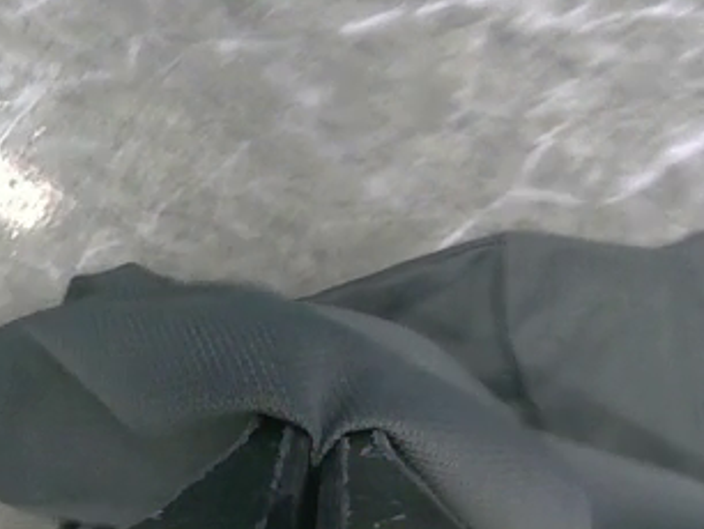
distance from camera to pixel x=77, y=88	27 cm
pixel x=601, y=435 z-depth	33 cm
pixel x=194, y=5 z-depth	28 cm
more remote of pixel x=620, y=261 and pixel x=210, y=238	pixel x=620, y=261
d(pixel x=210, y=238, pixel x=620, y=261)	16 cm
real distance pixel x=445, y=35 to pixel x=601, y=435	16 cm
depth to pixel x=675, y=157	35 cm
